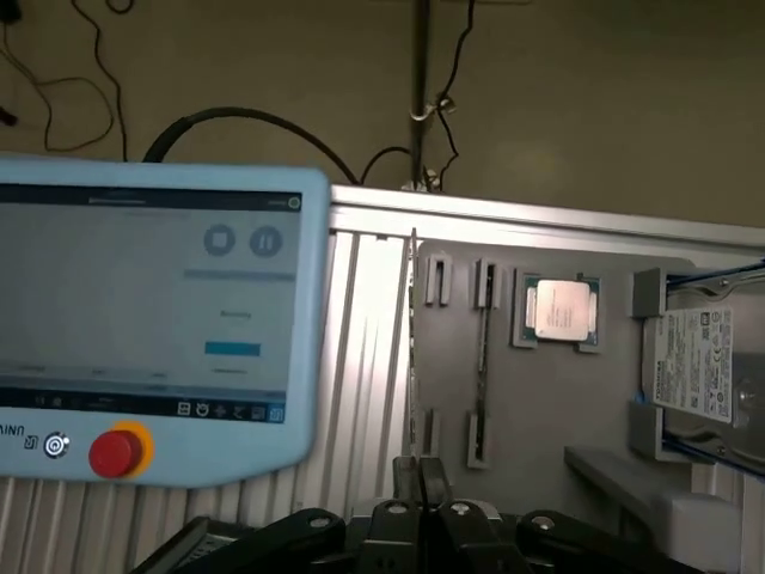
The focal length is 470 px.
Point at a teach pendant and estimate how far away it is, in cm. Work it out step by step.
Pixel: (144, 323)
Edges: (153, 484), (165, 165)
Span in the image = √((165 - 153)² + (484 - 165)²) = 319 px
Actual span ≈ 22.5 cm
Depth = focal length · actual span / span in the image = 470 · 22.5 / 319 = 33.2 cm
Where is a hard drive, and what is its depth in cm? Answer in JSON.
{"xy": [704, 358], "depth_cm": 27.6}
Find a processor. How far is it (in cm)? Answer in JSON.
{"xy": [560, 311], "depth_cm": 33.8}
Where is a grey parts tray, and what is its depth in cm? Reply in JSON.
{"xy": [537, 407], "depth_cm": 34.5}
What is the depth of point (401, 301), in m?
0.36
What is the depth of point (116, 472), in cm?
29.4
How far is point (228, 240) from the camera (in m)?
0.34
